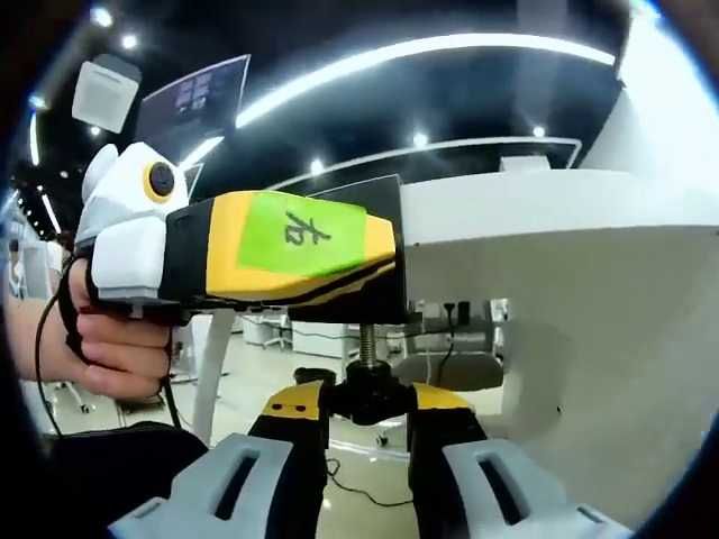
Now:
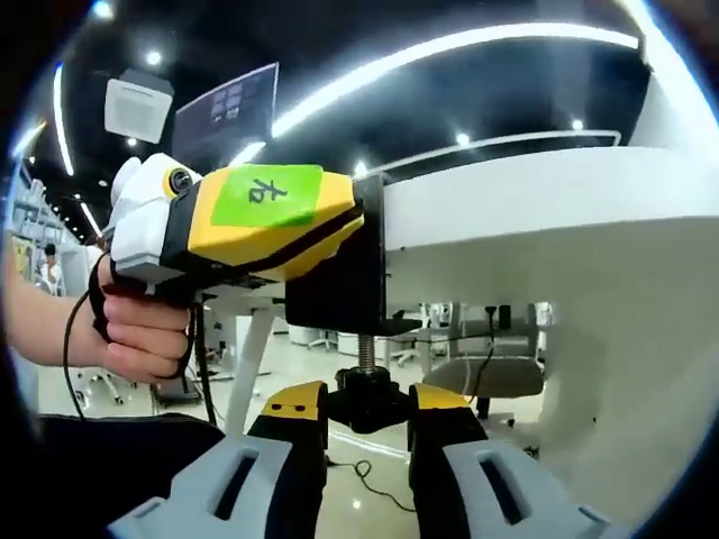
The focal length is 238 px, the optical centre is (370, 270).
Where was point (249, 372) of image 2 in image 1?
[213, 374]
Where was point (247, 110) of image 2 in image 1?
[214, 101]
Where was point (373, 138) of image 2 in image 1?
[334, 135]
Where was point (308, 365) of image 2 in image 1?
[265, 365]
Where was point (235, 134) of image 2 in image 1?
[200, 124]
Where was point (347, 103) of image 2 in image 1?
[312, 99]
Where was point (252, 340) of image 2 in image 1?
[214, 341]
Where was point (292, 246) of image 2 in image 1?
moved
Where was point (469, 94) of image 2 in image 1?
[434, 97]
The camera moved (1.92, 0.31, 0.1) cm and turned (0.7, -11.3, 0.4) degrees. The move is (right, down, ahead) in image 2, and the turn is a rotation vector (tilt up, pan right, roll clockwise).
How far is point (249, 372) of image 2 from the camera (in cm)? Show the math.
In image 1: (213, 374)
Lens distortion: too large to triangulate
Depth by eye ≈ 50.6 cm
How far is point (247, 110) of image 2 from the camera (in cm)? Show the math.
In image 1: (214, 101)
Lens distortion: too large to triangulate
Depth by eye ≈ 64.4 cm
